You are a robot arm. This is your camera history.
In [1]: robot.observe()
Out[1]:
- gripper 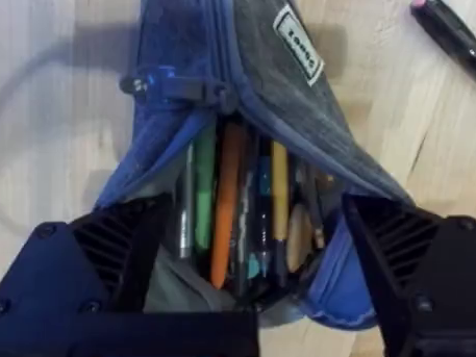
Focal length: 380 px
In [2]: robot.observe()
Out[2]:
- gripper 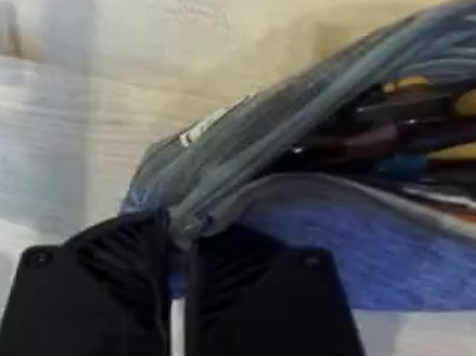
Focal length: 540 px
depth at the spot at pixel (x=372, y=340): 27.9 cm
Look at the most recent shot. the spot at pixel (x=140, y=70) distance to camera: 28.6 cm
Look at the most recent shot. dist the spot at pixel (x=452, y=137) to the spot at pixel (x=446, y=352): 11.5 cm
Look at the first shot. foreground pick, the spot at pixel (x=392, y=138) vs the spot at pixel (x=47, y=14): the spot at pixel (x=47, y=14)
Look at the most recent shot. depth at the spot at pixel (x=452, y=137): 22.2 cm
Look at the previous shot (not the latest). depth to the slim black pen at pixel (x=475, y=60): 23.4 cm
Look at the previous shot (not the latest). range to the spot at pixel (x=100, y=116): 22.9 cm
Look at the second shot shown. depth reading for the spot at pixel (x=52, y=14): 29.0 cm
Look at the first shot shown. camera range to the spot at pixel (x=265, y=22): 18.6 cm
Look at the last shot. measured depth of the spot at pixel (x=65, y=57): 29.0 cm
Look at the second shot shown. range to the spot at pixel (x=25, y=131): 29.3 cm
